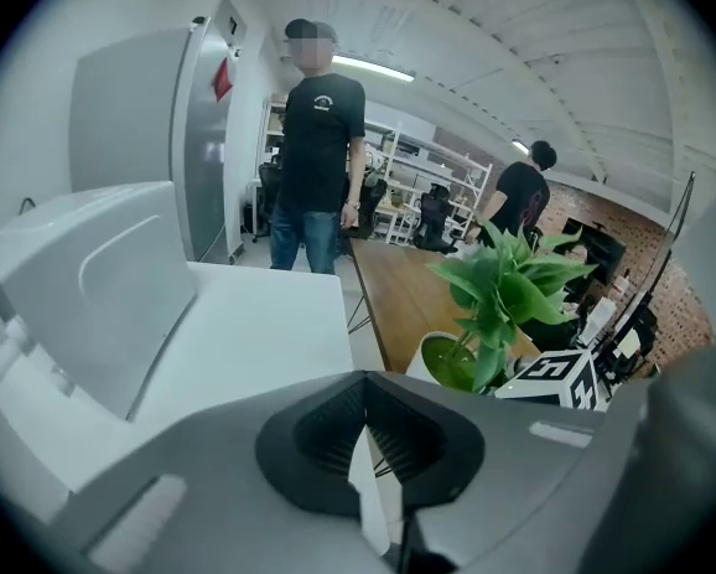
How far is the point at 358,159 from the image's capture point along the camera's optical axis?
30.70 inches

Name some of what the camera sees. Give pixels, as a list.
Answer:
- plant [502, 291]

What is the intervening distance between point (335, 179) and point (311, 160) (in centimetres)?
13.6

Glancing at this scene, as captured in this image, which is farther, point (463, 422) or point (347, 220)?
point (347, 220)

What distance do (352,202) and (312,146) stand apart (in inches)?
12.40

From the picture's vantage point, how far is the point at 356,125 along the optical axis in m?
0.685

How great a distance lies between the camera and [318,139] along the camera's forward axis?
0.679 metres

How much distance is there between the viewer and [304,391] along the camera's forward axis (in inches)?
3.06

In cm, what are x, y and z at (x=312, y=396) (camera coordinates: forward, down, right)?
(7.3, 4.7, -2.0)

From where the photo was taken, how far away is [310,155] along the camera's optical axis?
713 mm

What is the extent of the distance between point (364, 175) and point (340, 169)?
2.752 feet

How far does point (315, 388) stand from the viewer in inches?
3.17

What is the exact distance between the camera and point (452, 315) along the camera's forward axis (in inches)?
22.69

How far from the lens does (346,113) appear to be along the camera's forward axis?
639mm

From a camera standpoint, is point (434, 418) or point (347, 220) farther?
point (347, 220)

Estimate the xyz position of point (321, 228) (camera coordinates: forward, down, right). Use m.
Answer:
(0.887, -0.286, -0.180)

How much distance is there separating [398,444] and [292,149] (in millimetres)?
994
